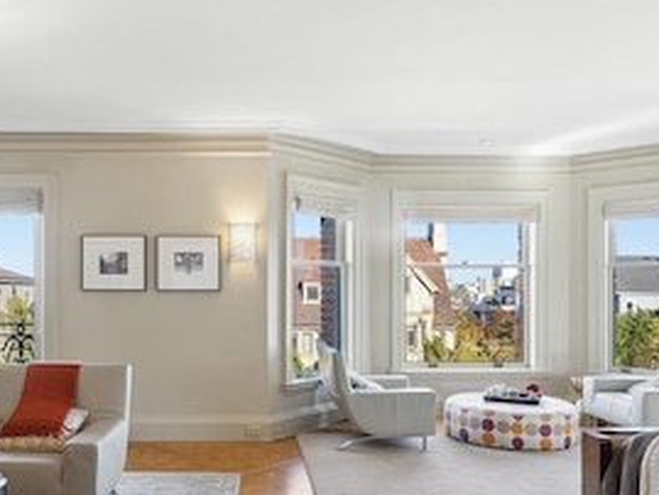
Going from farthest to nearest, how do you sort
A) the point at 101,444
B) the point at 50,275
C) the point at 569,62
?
the point at 50,275
the point at 569,62
the point at 101,444

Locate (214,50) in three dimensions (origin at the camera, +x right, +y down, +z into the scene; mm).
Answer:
(-692, -1146, 4387)

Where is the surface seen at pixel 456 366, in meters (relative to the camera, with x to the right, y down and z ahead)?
(1.27, 1.23, 7.68)

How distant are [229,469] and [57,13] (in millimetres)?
3225

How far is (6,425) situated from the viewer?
4031mm

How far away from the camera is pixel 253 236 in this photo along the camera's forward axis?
631 centimetres

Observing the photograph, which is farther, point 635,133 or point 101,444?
point 635,133

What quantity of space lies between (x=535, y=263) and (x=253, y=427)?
338 cm

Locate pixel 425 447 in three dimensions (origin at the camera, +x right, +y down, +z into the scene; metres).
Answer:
(0.75, 1.62, 5.99)

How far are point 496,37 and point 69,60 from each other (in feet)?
8.24

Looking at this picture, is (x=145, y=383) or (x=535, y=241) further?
(x=535, y=241)

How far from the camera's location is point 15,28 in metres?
3.94

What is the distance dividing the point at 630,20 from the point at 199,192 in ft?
11.6

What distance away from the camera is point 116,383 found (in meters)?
4.37

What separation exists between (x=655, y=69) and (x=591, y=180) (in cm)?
271

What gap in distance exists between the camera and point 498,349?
305 inches

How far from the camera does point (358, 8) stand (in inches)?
150

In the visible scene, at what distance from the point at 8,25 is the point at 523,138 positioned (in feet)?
15.2

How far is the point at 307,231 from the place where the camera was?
692 cm

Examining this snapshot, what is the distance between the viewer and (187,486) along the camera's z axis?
4.68 m

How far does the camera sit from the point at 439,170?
763 cm

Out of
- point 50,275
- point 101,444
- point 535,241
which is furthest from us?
point 535,241

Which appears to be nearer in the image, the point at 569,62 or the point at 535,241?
the point at 569,62
